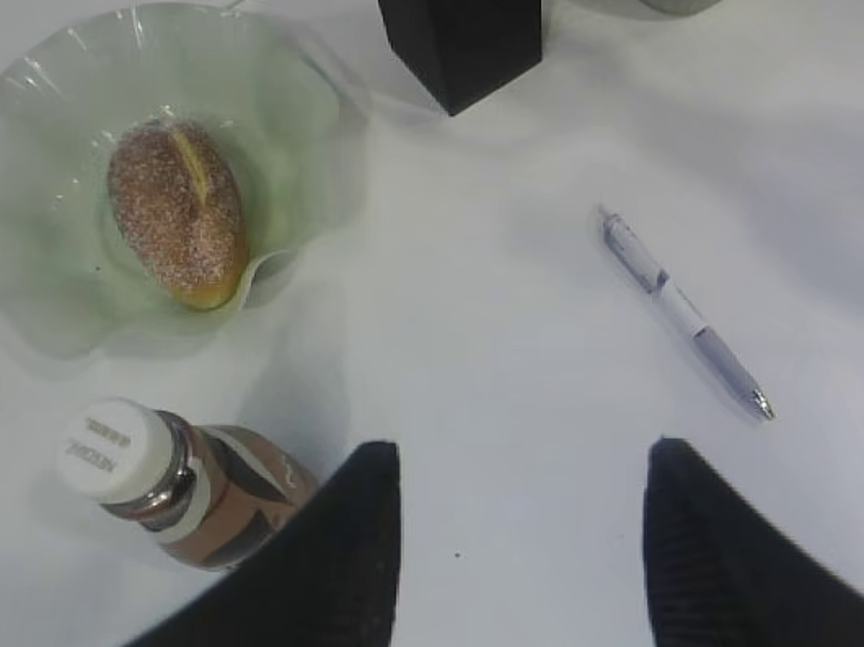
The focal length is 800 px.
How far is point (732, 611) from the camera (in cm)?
8.1
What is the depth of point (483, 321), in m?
0.442
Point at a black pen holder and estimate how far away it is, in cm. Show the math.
Location: (465, 26)
Opposite edges: (384, 18), (540, 14)
Span in pixels = sqrt((540 - 384)^2 + (18 - 14)^2) = 156 px
Physical span: about 9.4 cm
Depth = focal length * physical span / span in pixels = 800 * 9.4 / 156 = 48.2 cm
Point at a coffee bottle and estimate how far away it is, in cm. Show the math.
Location: (211, 491)
Opposite edges: (145, 527), (213, 426)
Span in pixels = sqrt((213 - 145)^2 + (527 - 426)^2) = 122 px
Physical span: about 4.4 cm
Depth = focal length * physical span / span in pixels = 800 * 4.4 / 122 = 28.9 cm
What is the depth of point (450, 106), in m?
0.493
